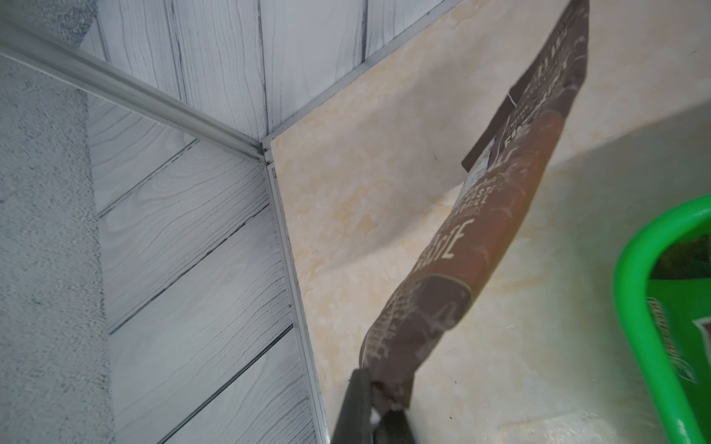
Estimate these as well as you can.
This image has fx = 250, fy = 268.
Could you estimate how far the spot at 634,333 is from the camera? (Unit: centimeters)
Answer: around 17.1 centimeters
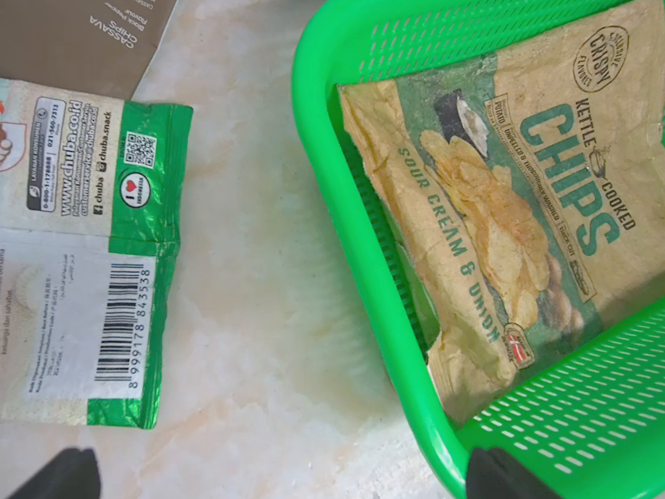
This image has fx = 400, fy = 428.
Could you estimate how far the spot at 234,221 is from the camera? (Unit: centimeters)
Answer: around 25.6 centimeters
